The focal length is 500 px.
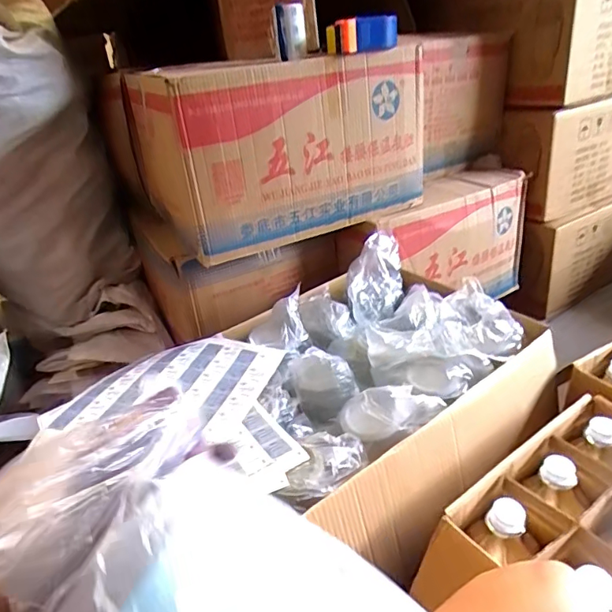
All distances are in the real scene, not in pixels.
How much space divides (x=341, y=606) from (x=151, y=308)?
1183 mm

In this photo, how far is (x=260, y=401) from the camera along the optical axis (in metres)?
0.830

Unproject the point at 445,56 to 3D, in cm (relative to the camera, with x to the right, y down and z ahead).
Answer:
(36.1, -64.7, 129.5)

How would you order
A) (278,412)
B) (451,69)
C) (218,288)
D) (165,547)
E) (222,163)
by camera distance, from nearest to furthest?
(165,547), (278,412), (222,163), (218,288), (451,69)

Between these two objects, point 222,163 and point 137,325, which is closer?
point 222,163

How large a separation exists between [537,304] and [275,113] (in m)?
1.096

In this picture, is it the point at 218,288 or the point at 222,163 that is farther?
the point at 218,288

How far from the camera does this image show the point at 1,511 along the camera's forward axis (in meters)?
0.267

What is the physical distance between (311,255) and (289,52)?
43.2 centimetres

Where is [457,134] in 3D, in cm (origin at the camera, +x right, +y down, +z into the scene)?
(42.8, -48.6, 141.4)

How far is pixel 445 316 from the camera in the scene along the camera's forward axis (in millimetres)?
907

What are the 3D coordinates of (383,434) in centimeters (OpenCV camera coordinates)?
(11.5, 19.2, 74.2)

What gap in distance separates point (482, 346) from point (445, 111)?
80.1 cm

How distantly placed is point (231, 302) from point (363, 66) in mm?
599

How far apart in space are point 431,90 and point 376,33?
1.085ft

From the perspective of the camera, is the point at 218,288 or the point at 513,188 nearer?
the point at 218,288

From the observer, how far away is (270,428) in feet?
2.520

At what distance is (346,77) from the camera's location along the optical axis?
40.61 inches

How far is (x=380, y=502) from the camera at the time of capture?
701mm

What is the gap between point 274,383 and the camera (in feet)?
2.811

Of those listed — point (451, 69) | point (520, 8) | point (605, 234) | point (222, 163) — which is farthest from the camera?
point (605, 234)

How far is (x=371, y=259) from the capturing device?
3.402 feet

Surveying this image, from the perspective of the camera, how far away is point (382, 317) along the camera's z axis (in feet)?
3.285
